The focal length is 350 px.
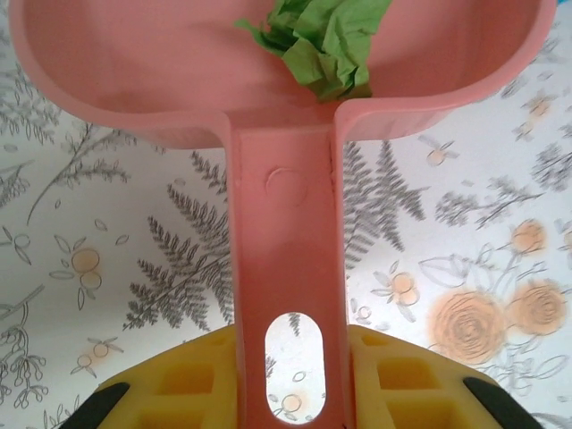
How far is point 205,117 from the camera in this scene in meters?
0.077

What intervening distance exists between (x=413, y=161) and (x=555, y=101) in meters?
0.086

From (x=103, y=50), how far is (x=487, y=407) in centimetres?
13.3

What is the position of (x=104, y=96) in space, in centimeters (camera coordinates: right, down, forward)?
(-5.6, -3.6, 10.4)

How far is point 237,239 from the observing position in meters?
0.075

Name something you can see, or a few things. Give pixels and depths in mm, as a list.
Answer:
- pink dustpan [268, 98]: 111 mm
- green paper scrap [323, 40]: 103 mm

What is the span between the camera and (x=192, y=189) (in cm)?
16.9

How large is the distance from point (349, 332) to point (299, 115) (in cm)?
6.6

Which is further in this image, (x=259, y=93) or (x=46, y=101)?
(x=46, y=101)

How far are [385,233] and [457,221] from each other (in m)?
0.039

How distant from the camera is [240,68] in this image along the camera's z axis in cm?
11.2

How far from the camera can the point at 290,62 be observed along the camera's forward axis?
0.347ft

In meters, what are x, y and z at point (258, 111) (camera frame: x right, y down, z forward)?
(-0.010, -0.033, 0.111)

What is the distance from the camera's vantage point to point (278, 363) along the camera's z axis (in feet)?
0.562

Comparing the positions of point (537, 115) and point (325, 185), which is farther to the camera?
point (537, 115)

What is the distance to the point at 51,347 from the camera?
0.163 m

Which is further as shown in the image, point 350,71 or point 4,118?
point 4,118

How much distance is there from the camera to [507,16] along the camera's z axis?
9.3 centimetres
